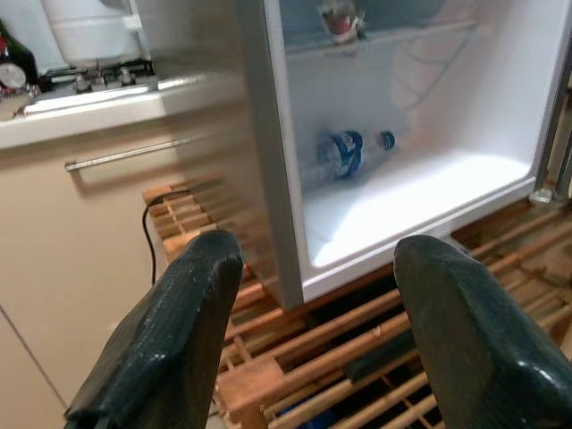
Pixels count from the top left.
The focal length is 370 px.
How far off is pixel 364,147 from whoever took this picture? Answer in a sentence. It's roughly 550 mm from the lens.
The blue label at 343,154 vs pixel 480,339: is the first one farther from the camera? Reply YES or NO. YES.
What distance separates pixel 10,345 from the camera? Answer in a sentence. The camera is 689 mm from pixel 10,345.
Say the depth of pixel 282,290. Answer in a sentence. The camera is 356 mm from pixel 282,290.
